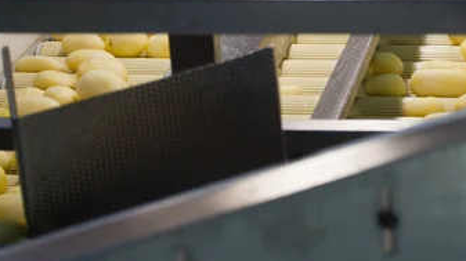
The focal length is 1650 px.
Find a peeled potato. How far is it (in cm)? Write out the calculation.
Location: (39, 64)
Endpoints: (15, 64), (67, 66)
Apparent size = sqrt((67 - 15)^2 + (66 - 64)^2) = 52 px
Physical size: about 8.4 cm
Depth = focal length * physical size / apparent size = 1650 * 8.4 / 52 = 266.5 cm
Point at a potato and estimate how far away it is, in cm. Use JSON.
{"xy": [443, 82], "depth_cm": 264.1}
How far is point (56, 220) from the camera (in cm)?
173.1
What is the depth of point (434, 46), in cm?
283.5
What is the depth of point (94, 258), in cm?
161.7
